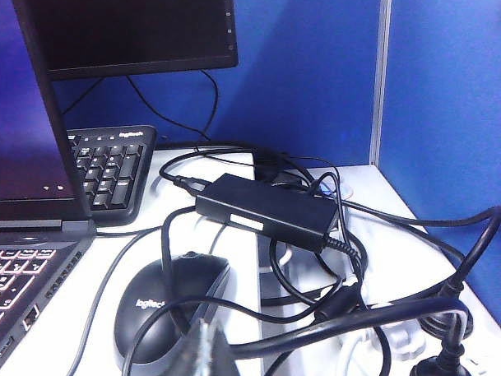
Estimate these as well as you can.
<question>How much more forward travel do the fingers need to be level with the mouse near (145, 282)?</question>
<answer>Around 11.0 cm to go.</answer>
<question>By how much should the gripper move forward to bring its tips level with the power brick near (266, 209)?</question>
<answer>Still 22.3 cm.</answer>
<question>Measure the sideways offset of the mouse near (145, 282) from the jaws.</question>
<answer>That's 5.7 cm left.</answer>
<question>How far do I need to slide sideways to line up with the power brick near (266, 209)?</question>
<answer>Estimate: 2.7 cm right.</answer>
